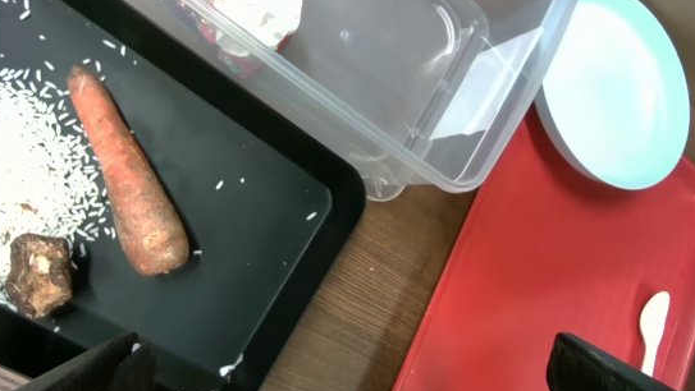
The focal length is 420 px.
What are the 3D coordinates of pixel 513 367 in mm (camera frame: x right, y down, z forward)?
(142, 147, 347)

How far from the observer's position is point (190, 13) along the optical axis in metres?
0.198

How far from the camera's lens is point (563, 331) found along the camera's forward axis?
368 millimetres

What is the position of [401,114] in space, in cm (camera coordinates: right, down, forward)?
(4.1, -6.2, 32.3)

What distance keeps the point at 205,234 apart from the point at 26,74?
0.450 ft

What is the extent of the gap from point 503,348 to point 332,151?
0.227 m

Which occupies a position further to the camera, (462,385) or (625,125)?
(625,125)

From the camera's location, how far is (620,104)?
15.38 inches

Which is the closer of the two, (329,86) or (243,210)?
(243,210)

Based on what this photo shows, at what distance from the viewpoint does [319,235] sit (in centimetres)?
29.2

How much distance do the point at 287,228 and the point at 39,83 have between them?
171 millimetres

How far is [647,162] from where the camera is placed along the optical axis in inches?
15.09

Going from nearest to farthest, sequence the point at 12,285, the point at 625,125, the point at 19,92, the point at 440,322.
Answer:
the point at 12,285 → the point at 19,92 → the point at 440,322 → the point at 625,125

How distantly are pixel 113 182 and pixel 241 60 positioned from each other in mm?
99

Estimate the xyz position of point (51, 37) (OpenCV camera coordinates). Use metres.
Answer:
(-0.176, -0.094, 0.248)

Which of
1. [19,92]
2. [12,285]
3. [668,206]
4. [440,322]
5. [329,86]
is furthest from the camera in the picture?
[668,206]

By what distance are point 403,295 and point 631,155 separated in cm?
26.3

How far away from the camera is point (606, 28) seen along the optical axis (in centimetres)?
38.7

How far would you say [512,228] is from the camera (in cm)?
35.6

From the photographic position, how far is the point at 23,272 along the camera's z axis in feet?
0.718

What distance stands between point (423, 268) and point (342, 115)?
17.1 centimetres

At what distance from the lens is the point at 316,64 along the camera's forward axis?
0.301 metres

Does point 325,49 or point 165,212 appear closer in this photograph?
point 165,212
